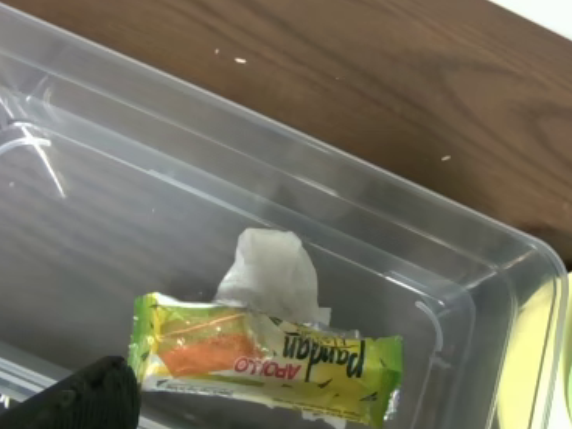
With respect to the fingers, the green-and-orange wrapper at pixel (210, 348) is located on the left.
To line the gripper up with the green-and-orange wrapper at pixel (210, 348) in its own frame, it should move 2.8 inches to the left and 3.8 inches down.
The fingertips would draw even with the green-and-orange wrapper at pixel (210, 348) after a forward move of 4.6 inches.
